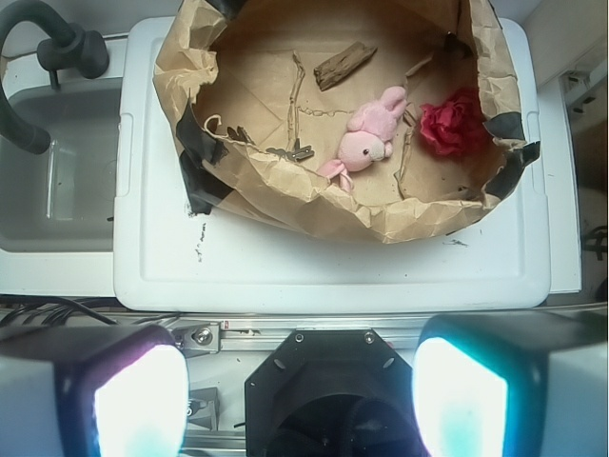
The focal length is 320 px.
What's the wood chip's width?
2.3 cm.
Can you tell me which is farther away, the paper nest or the wood chip?
[A] the paper nest [B] the wood chip
[B]
